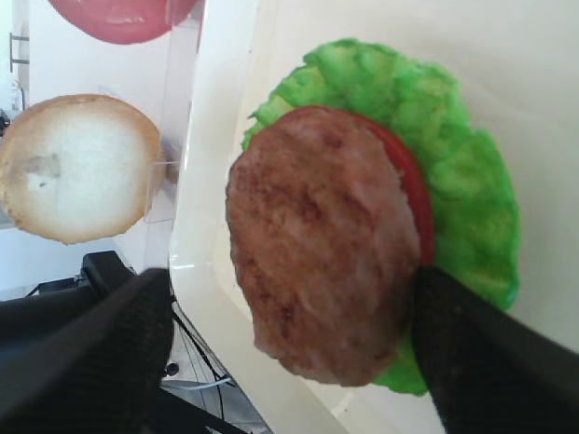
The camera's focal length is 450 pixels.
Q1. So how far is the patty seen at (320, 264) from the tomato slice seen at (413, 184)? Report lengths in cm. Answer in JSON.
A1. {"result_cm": 3.7}

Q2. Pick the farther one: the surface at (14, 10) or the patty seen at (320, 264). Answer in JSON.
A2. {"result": "surface at (14, 10)"}

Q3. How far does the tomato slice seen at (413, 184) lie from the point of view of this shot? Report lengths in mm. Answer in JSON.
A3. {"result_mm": 133}

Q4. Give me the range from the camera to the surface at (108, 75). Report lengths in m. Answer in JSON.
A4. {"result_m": 0.384}

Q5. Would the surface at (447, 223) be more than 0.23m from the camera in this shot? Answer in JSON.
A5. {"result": false}

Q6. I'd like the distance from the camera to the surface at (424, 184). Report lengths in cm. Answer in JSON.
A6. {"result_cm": 13.5}

